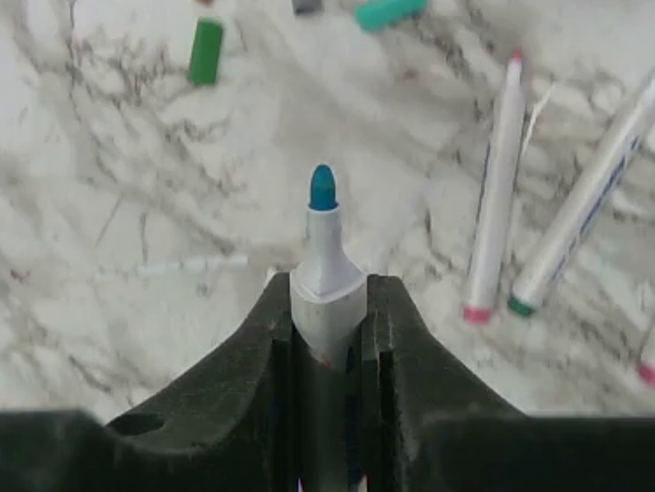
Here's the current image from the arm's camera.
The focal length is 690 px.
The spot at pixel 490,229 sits 270 mm from the camera.
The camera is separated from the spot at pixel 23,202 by 382 mm.
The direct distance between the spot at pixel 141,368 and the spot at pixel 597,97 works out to 248 mm.
